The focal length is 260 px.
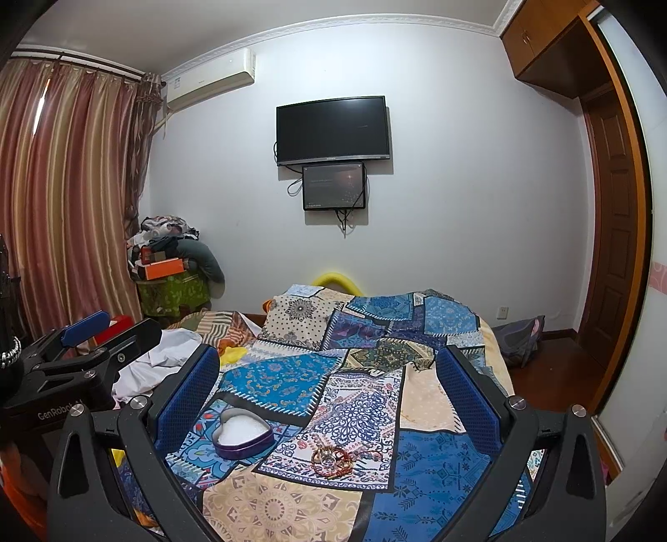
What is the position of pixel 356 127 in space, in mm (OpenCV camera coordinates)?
(201, -935, 1428)

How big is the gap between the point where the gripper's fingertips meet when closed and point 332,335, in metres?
0.737

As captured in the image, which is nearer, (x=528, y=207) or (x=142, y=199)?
(x=528, y=207)

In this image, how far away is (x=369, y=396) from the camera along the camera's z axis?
0.414 m

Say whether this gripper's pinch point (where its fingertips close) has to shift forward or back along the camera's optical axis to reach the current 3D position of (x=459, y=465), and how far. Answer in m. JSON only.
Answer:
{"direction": "forward", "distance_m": 0.109}

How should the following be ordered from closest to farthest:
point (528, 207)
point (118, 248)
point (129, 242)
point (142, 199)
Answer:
1. point (528, 207)
2. point (118, 248)
3. point (129, 242)
4. point (142, 199)

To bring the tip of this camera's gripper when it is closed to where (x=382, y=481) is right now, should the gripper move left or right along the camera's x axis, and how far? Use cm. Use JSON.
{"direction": "right", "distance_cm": 6.9}

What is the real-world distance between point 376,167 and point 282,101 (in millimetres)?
850

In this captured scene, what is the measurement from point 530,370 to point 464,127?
1.678 m

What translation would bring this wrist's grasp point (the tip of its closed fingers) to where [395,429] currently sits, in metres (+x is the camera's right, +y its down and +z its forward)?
(0.108, 0.200, 0.207)

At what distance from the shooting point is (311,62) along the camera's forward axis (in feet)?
4.630

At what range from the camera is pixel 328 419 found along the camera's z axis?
0.370 m

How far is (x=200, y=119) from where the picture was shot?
1.691m

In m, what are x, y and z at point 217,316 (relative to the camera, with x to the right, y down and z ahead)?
(-0.568, 0.214, 1.278)

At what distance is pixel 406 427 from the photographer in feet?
1.109

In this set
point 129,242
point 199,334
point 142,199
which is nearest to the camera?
point 199,334

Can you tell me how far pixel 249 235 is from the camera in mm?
1824

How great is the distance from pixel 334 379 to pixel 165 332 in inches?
35.25

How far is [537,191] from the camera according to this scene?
1.282 meters

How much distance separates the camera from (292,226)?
1739 millimetres

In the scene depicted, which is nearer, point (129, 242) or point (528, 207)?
point (528, 207)

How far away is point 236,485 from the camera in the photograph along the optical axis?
23.7cm

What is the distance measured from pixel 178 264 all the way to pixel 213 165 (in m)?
0.828

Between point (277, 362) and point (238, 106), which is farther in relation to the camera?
point (238, 106)

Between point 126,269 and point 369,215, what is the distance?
183.0cm

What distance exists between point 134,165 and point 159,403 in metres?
2.479

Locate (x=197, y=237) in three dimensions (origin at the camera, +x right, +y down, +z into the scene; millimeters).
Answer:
(-994, -301, 1826)
